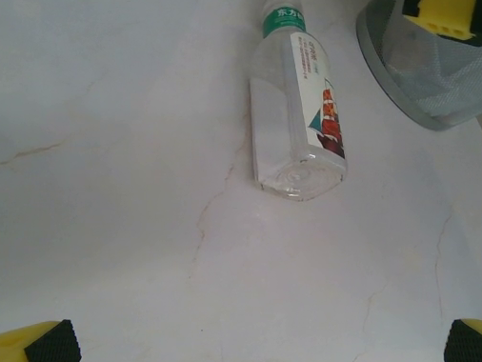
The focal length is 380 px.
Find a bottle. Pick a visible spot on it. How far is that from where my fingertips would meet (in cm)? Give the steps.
Where the fingertips would meet: at (259, 338), depth ≈ 9.4 cm
Bottle: at (297, 143), depth ≈ 25.7 cm
Ahead = object depth − fingertip depth = 25.7 − 9.4 = 16.3 cm
Right of the fingertips ≈ 2.9 cm
Down from the fingertips ≈ -7.3 cm
Distance = √(ahead² + right² + down²) = √(16.3² + 2.9² + (-7.3)²) = 18.1 cm
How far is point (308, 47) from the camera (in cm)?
30.2
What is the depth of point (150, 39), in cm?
29.8
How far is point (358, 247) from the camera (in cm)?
34.1
